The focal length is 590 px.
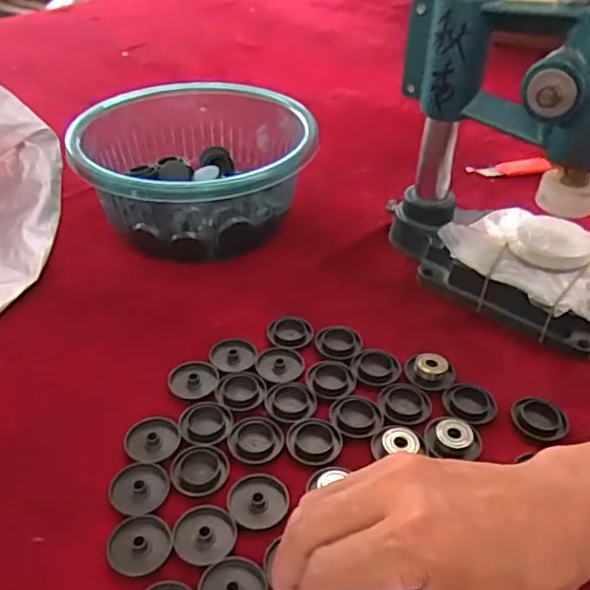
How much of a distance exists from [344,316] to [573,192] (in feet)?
0.597

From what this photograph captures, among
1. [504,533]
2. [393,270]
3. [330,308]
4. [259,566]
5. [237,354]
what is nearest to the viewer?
[504,533]

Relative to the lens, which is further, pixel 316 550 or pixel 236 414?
pixel 236 414

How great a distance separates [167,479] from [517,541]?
19.3 cm

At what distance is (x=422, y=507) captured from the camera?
22.7 centimetres

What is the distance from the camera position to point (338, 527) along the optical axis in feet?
0.808

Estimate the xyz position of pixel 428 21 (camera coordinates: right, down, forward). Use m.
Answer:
(0.095, -0.196, 0.429)

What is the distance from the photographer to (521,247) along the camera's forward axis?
0.454m

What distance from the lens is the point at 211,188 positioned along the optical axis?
1.436ft

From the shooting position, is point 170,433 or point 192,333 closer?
point 170,433

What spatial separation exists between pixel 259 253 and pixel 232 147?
0.156 m

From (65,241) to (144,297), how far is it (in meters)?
0.109

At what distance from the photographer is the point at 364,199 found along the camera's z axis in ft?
1.966

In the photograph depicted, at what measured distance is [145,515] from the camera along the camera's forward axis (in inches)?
12.45

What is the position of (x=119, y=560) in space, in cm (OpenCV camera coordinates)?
(-9.1, 13.8, 29.8)

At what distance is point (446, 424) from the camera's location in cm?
36.2

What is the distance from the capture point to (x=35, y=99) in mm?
818

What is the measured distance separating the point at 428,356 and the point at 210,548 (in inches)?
7.63

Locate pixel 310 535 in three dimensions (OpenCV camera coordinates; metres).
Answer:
(0.007, 0.103, 0.250)

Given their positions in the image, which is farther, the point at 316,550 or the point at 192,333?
the point at 192,333

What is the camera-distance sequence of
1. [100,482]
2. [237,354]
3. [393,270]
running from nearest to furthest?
[100,482] < [237,354] < [393,270]

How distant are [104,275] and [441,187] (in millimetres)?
293

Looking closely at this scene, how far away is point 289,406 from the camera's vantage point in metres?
0.379
